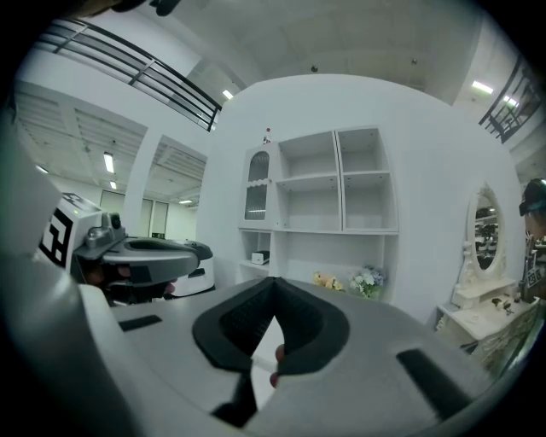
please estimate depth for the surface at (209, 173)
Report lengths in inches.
I'd say 69.4 in.
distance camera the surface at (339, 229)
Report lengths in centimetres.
62.9 cm from the camera.
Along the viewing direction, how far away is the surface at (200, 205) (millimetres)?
I'd estimate 1769 mm.
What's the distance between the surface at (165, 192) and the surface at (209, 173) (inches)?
About 173.3 in apart.
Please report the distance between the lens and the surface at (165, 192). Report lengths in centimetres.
About 431.9 cm.
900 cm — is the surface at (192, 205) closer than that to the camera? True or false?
True
